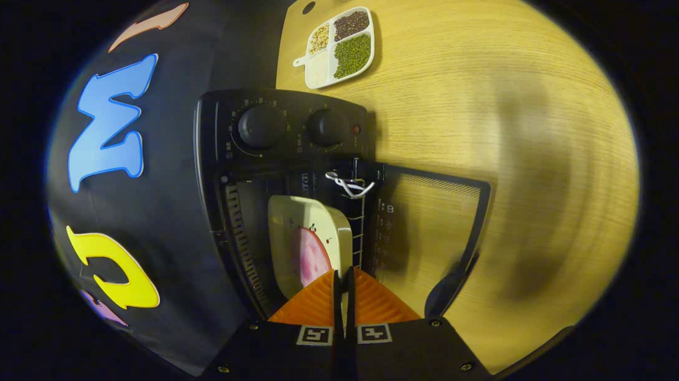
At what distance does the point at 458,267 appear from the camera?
0.17m

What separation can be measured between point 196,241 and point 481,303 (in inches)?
20.38

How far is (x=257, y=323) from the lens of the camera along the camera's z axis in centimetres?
6.2

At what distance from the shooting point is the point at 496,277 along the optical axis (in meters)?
0.14

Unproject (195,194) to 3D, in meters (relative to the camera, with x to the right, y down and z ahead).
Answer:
(-0.300, 0.010, 0.333)

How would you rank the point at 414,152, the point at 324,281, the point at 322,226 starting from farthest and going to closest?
the point at 414,152 > the point at 322,226 > the point at 324,281

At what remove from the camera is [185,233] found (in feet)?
1.06

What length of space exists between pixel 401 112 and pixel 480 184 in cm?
11.6

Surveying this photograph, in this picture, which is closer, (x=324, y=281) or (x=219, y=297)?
(x=324, y=281)

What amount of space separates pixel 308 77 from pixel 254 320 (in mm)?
355

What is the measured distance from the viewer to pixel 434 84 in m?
0.15

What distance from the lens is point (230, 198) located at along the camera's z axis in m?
0.13

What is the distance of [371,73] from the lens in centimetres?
20.5

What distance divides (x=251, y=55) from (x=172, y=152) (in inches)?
12.38

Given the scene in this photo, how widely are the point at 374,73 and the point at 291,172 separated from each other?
174mm

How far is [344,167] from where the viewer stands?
7.91 inches

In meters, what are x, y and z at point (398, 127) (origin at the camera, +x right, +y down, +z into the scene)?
(0.064, -0.079, 0.201)

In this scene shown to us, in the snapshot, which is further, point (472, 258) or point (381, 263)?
point (381, 263)

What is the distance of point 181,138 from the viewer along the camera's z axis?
293mm

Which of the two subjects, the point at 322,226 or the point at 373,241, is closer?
the point at 322,226

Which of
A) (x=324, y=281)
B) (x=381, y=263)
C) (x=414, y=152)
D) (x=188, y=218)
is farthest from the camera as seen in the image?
(x=188, y=218)

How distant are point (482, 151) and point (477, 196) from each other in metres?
0.05

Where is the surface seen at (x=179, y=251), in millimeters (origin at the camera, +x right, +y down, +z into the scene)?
(-356, 154, 312)
